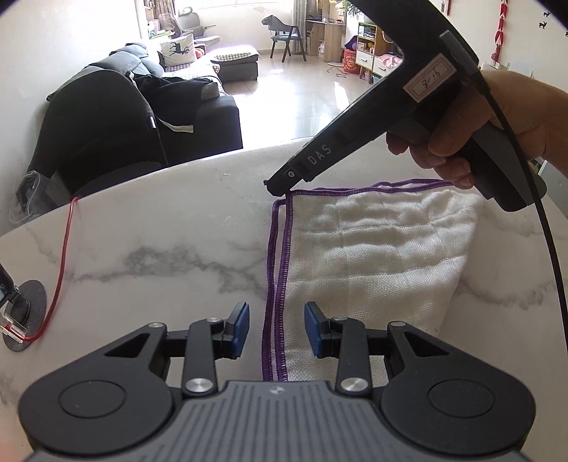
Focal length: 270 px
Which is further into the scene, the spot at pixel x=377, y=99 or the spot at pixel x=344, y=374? spot at pixel x=377, y=99
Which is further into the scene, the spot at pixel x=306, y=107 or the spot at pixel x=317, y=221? spot at pixel x=306, y=107
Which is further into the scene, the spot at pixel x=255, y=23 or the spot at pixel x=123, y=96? spot at pixel x=255, y=23
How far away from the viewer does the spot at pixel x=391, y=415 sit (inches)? 1.8
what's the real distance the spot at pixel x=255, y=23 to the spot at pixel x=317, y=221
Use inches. 181.5
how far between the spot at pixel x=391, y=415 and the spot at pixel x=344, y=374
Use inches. 0.8
